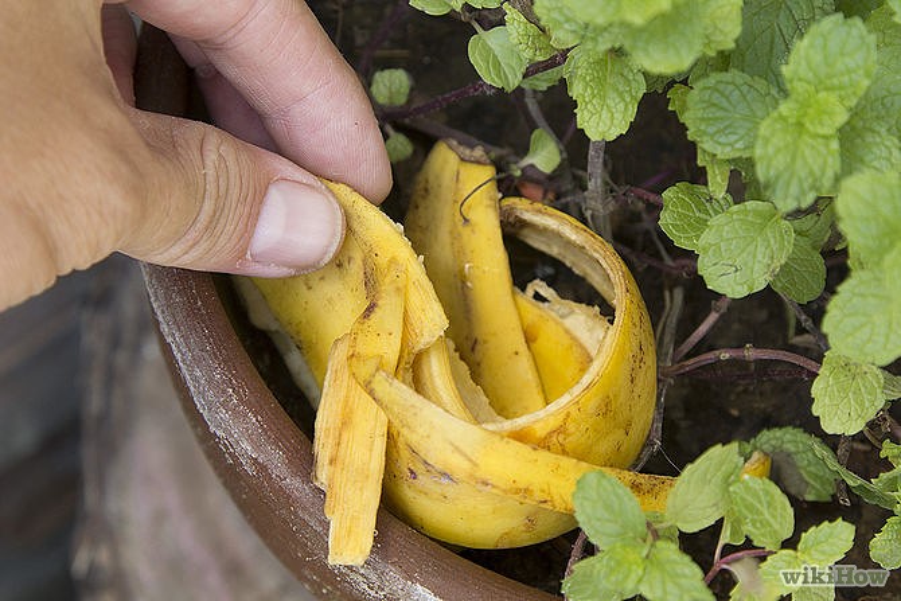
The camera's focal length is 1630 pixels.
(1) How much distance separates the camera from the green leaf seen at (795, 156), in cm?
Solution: 37.3 cm
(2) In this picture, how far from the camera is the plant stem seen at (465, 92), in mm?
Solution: 480 mm
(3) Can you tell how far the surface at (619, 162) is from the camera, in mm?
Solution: 543 mm
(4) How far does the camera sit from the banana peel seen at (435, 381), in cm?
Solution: 43.5 cm
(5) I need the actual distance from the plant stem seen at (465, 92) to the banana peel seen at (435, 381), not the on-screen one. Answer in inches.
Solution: 3.7 in
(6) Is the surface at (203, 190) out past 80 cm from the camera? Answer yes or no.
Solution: no
